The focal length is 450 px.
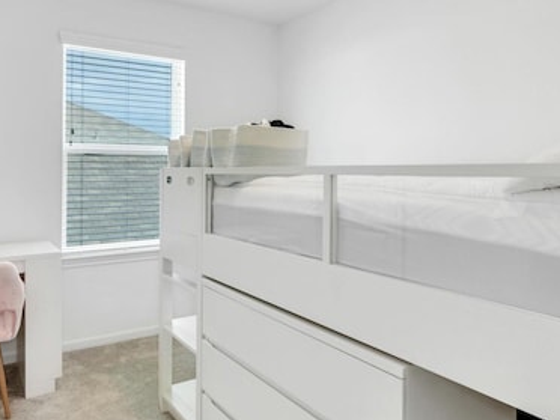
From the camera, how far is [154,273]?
10.6ft

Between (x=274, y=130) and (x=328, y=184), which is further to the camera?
(x=274, y=130)

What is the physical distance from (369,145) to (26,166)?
2.22 meters

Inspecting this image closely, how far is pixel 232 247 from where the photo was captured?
1669 mm

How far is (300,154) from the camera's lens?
75.3 inches

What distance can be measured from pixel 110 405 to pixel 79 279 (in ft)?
3.17

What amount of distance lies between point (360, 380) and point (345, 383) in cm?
6

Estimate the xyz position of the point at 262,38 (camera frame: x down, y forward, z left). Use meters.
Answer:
(-1.42, 3.66, 0.15)

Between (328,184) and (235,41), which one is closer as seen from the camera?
(328,184)

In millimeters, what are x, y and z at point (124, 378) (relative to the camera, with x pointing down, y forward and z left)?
(949, 2561, 887)

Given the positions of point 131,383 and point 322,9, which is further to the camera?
point 322,9

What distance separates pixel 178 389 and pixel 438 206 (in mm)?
1790

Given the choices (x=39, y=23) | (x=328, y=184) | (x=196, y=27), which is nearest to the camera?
(x=328, y=184)

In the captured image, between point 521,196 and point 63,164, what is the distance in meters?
2.70

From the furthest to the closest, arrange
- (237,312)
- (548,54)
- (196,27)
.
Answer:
(196,27), (548,54), (237,312)

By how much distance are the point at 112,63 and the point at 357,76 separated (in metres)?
1.70

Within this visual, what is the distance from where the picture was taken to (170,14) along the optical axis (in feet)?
10.3

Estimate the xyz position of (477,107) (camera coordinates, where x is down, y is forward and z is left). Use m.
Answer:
(-0.55, 2.50, -1.03)

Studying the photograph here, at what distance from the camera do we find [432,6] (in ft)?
8.68

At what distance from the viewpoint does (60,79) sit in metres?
2.73

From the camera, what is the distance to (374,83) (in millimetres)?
3036

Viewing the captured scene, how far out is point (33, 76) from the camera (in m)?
2.63

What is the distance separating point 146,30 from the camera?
9.94ft
